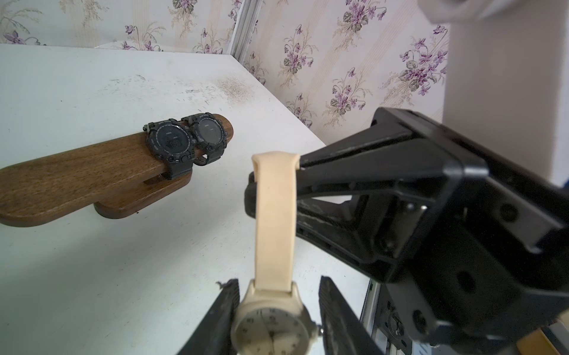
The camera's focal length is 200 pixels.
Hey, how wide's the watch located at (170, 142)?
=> It measures about 4.8 centimeters.
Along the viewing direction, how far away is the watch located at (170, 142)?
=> I'd estimate 24.1 centimeters.
